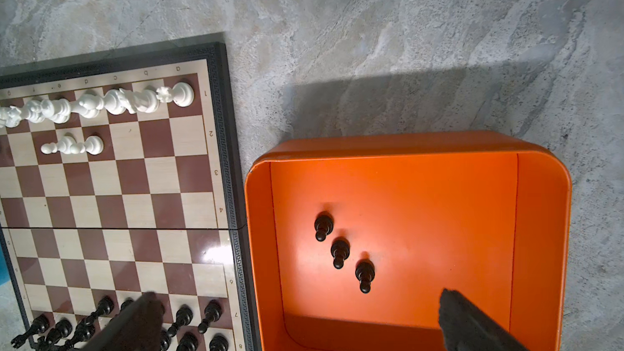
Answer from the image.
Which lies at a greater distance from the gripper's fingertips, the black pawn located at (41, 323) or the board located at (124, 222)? the black pawn
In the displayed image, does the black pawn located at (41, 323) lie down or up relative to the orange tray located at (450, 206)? down
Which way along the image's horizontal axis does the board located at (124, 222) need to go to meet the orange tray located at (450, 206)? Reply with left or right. right
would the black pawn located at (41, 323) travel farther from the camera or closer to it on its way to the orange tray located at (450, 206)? closer
